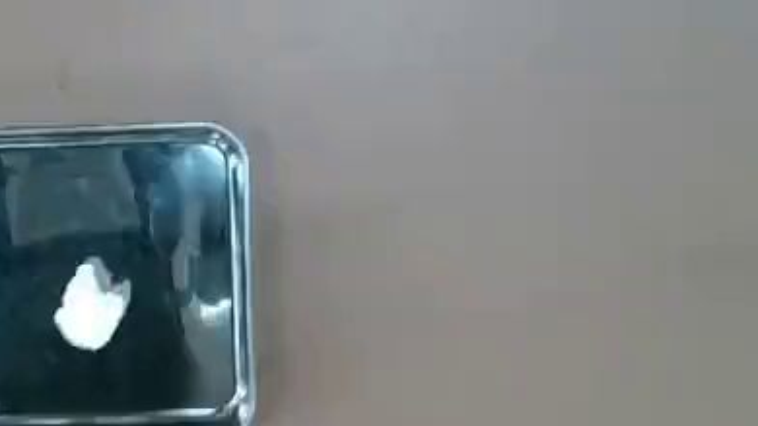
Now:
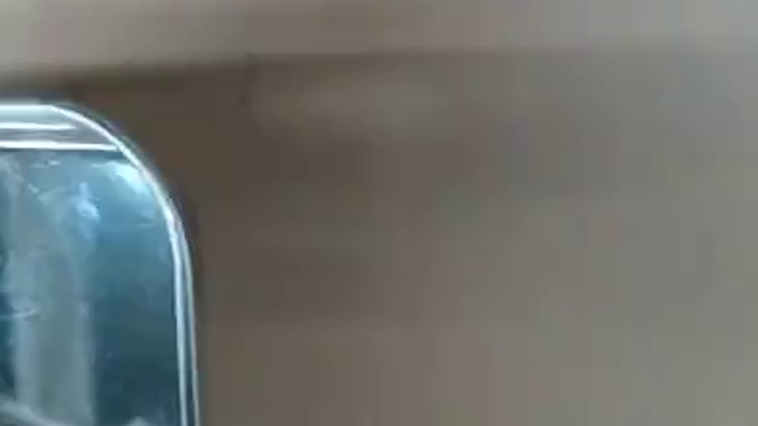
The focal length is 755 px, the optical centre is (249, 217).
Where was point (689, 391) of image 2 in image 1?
[340, 225]
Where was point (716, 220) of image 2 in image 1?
[329, 121]
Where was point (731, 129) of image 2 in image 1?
[324, 70]
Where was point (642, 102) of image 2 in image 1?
[279, 61]
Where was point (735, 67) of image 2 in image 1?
[318, 38]
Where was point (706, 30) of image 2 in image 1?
[301, 21]
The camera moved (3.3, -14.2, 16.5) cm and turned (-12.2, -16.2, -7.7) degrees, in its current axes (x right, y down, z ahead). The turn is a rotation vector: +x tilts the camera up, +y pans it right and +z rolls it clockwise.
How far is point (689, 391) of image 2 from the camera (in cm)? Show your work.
Same point in image 1: (340, 225)
Lens distortion: small
Without the rotation = (340, 225) rotated by (12.2, 16.2, 7.7) degrees = (584, 85)
Parallax in y = 85 - 391 = -306 px
Pixels from centre = 85 - 217 = -132 px
Depth = (focal length × move down - pixels from centre × move ahead) / parallax = (755 × (-14.2) - (-132) × 16.5) / (-306) = (-10721 - (-2178)) / (-306) = -8543 / (-306) = 27.9 cm
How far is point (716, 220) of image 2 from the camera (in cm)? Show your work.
Same point in image 1: (329, 121)
Lens distortion: small
Without the rotation = (329, 121) rotated by (12.2, 16.2, 7.7) degrees = (595, -36)
Parallax in y = -36 - 220 = -256 px
Pixels from centre = -36 - 217 = -253 px
Depth = (focal length × move down - pixels from centre × move ahead) / parallax = (755 × (-14.2) - (-253) × 16.5) / (-256) = (-10721 - (-4174.5)) / (-256) = -6546.5 / (-256) = 25.6 cm
